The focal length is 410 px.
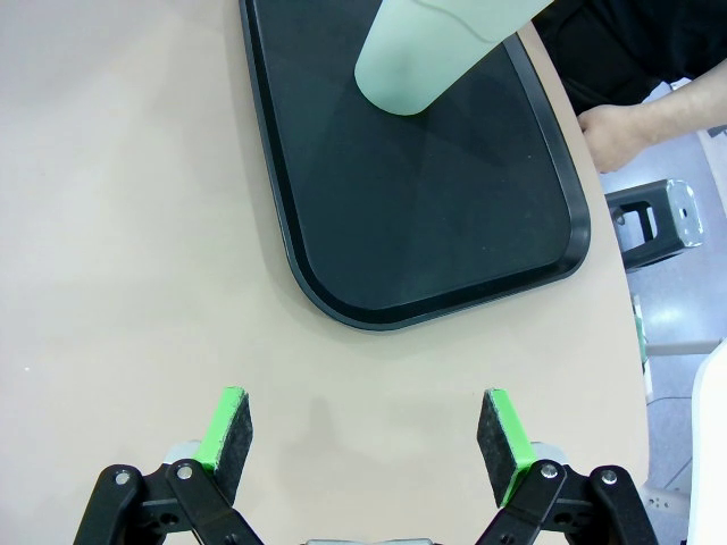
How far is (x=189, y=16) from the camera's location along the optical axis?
26.1 centimetres

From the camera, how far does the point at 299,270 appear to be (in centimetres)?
24.7

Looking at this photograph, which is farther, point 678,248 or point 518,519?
point 678,248

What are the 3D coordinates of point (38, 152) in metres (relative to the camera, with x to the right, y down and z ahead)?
(-0.232, -0.092, 0.214)

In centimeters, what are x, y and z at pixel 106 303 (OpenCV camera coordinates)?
(-16.1, 1.4, 22.0)

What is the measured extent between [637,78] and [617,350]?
37.5cm

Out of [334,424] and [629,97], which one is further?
[629,97]

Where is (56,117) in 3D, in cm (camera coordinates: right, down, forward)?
(-22.4, -12.0, 22.0)

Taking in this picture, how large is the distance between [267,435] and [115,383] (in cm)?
10.2

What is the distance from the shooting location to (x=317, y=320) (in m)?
0.260

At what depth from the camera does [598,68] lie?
430 millimetres

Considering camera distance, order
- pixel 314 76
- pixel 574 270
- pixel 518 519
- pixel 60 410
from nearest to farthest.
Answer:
1. pixel 518 519
2. pixel 60 410
3. pixel 314 76
4. pixel 574 270

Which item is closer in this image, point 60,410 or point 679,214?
point 60,410

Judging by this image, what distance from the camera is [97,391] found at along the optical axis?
21.0cm

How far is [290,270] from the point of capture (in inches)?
10.22

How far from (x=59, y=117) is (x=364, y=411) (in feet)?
0.996

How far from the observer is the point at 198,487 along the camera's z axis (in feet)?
0.268

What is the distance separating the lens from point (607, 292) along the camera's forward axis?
34.5cm

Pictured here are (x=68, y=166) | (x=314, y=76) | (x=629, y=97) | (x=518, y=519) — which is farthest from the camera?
(x=629, y=97)

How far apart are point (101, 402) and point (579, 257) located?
0.382m

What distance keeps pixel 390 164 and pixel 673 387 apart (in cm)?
200.3

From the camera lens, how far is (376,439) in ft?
0.853

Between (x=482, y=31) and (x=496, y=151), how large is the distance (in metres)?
0.138
